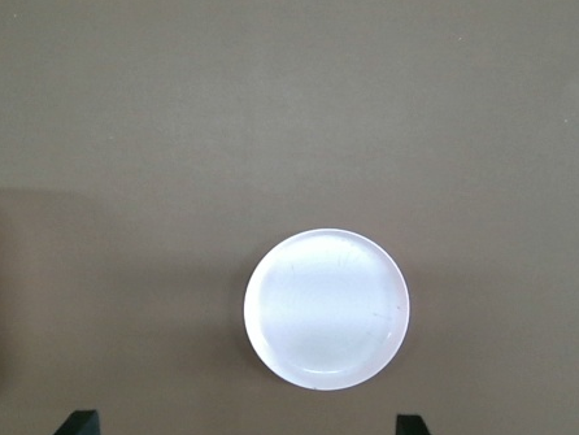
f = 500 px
**I'd like the distance from the camera to point (156, 38). Answer in centimetres. Leave out the unit.**
55.8

**I'd like the distance from the camera to point (222, 333). Answer in centimetres. Leave out the unit.**
57.8

**I'd like the distance from the camera to point (495, 365). Answer in centimetres. Leave out the unit.**
58.2

**I'd like the distance from the camera to point (40, 305). Answer in centimetres. Leave out the unit.**
57.4

**I'd like the distance from the camera to point (146, 46). Answer in centimetres. Leave out the unit.**
55.9

